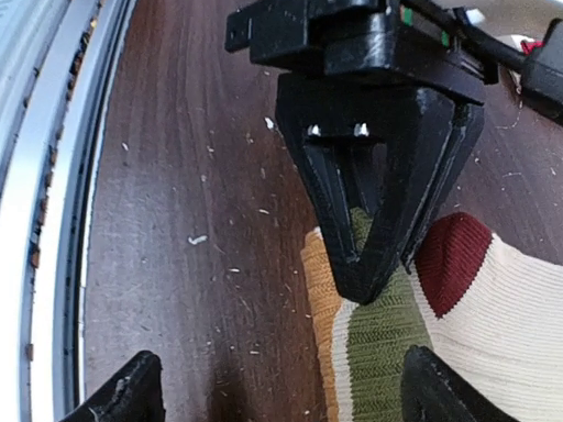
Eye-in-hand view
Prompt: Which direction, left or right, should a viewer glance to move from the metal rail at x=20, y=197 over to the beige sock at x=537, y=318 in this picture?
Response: right

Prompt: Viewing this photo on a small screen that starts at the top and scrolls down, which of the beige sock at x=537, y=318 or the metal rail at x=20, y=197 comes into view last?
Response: the beige sock

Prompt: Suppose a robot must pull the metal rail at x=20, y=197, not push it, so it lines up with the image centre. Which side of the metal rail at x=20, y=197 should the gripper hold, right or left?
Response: right

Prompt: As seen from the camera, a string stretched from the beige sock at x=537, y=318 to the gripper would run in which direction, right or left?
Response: left

